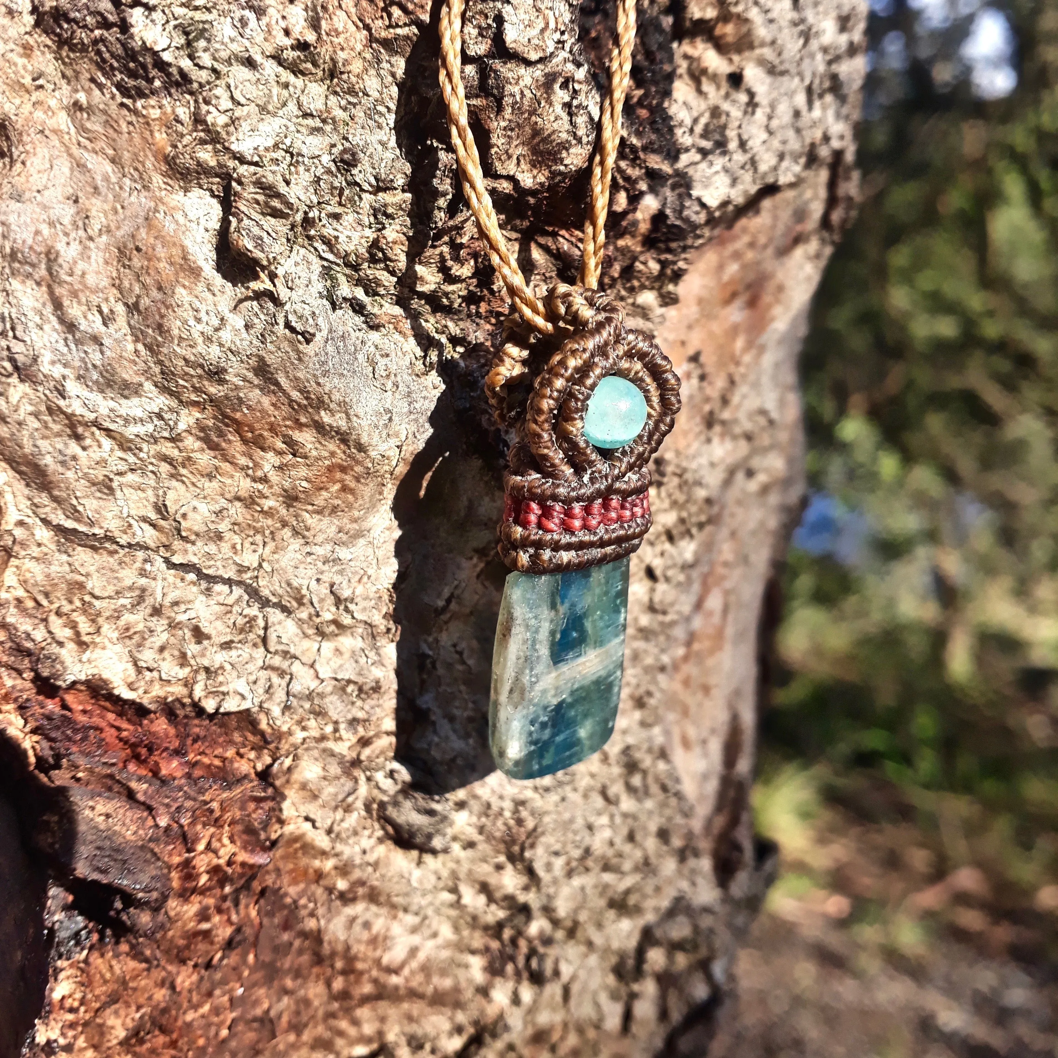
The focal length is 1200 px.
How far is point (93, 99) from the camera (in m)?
0.121
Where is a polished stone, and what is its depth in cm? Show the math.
Pixel: (557, 667)
Edge pixels: (529, 777), (582, 569)
Size in the image = √((582 − 529)² + (777 − 569)²) = 215 px
True size ≈ 2.5 cm
Depth = focal length × true size ÷ size in the image = 1200 × 2.5 ÷ 215 = 14.0 cm
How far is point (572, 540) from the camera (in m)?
0.133
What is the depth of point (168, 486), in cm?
13.0
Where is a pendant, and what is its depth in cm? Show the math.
Pixel: (570, 531)
Edge pixels: (537, 777), (596, 294)
Size in the image = √((596 − 537)² + (777 − 294)²) = 487 px
True size ≈ 5.5 cm
Depth = focal length × true size ÷ size in the image = 1200 × 5.5 ÷ 487 = 13.6 cm
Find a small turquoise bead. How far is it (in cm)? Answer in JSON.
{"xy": [615, 414], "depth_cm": 13.3}
